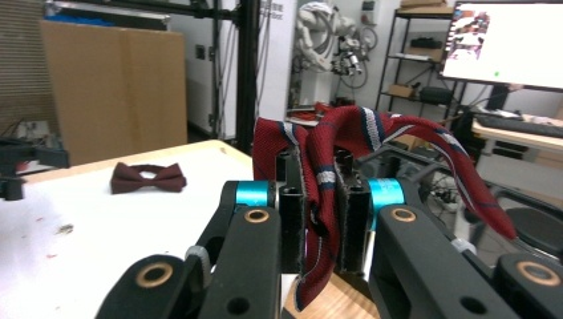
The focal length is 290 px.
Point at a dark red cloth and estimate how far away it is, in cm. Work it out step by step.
Position in the image: (128, 180)
Opposite edges: (112, 178), (185, 178)
Size in pixels = 185 - 112 = 73 px
Actual size ≈ 12.4 cm
Depth = focal length · actual size / size in pixels = 290 · 12.4 / 73 = 49.3 cm
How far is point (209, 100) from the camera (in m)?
2.292
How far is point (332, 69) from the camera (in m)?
2.889
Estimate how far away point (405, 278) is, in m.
0.058
